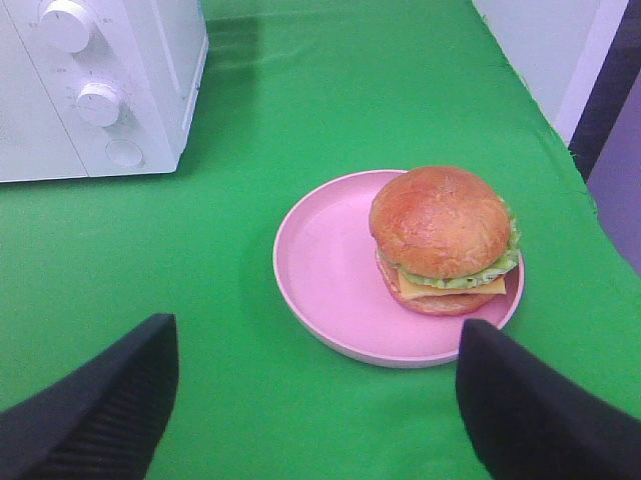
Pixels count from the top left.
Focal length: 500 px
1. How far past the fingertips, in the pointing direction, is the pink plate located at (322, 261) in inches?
About 12.0 in, forward only.
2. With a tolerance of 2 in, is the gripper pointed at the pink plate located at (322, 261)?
nope
